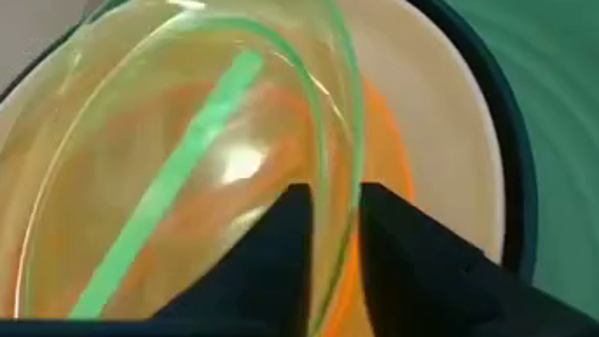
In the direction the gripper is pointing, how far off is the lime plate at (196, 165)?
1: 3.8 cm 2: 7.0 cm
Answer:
2
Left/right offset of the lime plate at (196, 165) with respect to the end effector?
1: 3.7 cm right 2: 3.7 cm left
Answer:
2
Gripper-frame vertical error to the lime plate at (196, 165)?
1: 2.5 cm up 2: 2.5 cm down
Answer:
2
